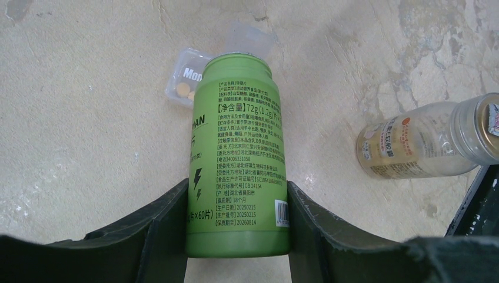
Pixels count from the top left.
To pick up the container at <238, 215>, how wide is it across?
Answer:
45 millimetres
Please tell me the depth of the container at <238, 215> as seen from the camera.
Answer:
102 millimetres
